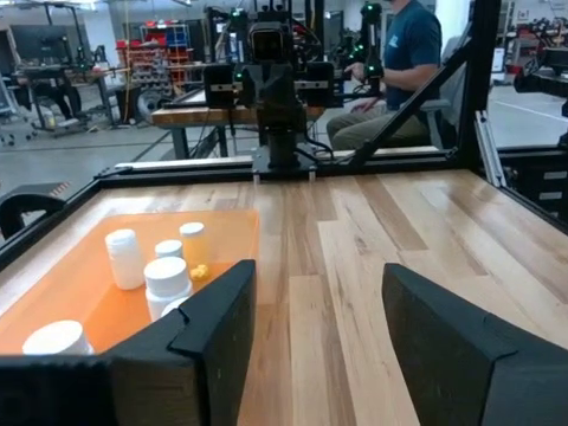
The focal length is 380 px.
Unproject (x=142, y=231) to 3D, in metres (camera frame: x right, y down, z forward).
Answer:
(-0.168, 0.022, 0.458)

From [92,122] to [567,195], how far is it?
5092mm

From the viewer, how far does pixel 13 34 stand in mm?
4012

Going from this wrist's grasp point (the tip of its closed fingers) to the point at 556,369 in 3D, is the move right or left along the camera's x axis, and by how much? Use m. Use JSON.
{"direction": "right", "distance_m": 0.026}

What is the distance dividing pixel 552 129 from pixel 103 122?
4.87 m

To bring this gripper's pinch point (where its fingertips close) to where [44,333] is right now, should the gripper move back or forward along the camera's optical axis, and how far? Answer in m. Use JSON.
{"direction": "forward", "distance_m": 0.152}

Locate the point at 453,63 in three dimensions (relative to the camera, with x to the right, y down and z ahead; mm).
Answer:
(298, -263, 666)

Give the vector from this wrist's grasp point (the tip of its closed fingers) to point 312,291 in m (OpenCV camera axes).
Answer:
(0.019, 0.064, 0.300)

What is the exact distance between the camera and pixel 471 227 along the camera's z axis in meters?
0.52

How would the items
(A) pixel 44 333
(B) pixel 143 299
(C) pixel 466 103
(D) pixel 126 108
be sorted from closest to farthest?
(A) pixel 44 333 → (B) pixel 143 299 → (C) pixel 466 103 → (D) pixel 126 108

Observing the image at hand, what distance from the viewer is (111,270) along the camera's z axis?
1.459 feet

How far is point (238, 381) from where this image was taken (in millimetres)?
83

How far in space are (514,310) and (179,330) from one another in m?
0.39

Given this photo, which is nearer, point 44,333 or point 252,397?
point 44,333

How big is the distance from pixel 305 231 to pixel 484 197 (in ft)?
1.01

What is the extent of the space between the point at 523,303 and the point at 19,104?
205.84 inches

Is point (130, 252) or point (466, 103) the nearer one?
point (130, 252)

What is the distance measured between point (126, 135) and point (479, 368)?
491.1 cm

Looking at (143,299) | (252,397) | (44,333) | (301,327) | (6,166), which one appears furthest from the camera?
(6,166)

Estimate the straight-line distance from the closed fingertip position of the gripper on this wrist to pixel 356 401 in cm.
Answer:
21.1

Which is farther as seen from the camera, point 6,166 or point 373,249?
point 6,166

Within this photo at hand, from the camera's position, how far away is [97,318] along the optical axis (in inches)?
15.24

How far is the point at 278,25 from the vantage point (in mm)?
542

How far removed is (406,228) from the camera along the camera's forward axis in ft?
1.74

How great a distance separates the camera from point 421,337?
81 mm

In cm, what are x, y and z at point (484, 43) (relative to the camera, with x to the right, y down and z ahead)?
(34.8, -29.5, 65.6)

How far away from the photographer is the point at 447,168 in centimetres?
75.2
